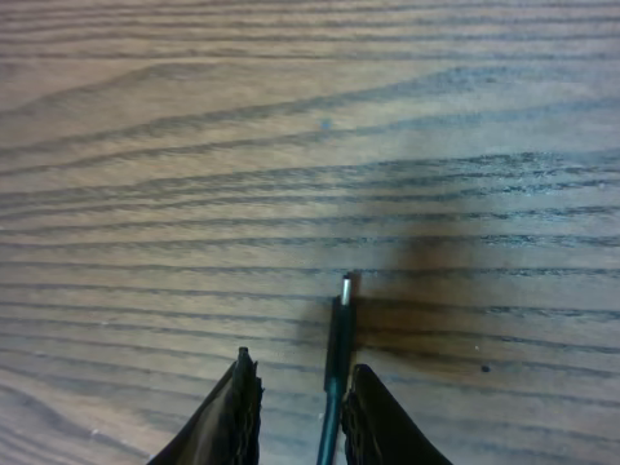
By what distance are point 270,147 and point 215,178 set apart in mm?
21

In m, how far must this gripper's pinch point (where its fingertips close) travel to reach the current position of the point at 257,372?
0.042

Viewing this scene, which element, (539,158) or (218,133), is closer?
(539,158)

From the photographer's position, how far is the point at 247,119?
13.5 centimetres

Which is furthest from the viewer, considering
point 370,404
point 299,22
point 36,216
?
point 36,216

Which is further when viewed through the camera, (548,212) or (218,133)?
(218,133)

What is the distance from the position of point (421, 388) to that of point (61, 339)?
12.8 centimetres

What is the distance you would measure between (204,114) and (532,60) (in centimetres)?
10.0

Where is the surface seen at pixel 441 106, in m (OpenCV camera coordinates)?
(0.038, -0.036, 0.119)

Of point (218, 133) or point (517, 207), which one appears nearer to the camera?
point (517, 207)

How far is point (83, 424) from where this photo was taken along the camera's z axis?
0.150m

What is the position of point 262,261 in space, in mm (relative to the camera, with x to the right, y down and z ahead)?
(-15, 9, 133)

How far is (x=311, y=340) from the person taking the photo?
0.420ft

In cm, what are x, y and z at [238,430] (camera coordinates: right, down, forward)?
(-1.2, 3.2, 6.8)

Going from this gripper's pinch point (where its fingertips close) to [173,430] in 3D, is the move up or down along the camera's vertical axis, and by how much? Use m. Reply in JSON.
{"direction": "down", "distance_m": 0.032}

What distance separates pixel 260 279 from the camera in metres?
0.133

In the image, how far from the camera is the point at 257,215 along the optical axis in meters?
0.134

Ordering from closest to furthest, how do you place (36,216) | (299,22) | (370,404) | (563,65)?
(370,404) < (563,65) < (299,22) < (36,216)

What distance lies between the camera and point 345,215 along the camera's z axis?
126mm

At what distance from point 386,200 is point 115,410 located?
11.8 cm

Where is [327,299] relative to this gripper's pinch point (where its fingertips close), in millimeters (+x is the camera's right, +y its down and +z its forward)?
(5, -14, 32)

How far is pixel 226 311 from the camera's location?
0.136 metres

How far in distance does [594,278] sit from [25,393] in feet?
0.638

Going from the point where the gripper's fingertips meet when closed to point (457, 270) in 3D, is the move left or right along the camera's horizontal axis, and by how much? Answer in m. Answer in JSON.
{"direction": "right", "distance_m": 0.041}

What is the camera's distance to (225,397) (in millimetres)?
74

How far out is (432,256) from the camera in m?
0.119

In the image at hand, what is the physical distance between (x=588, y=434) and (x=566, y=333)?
2.6 cm
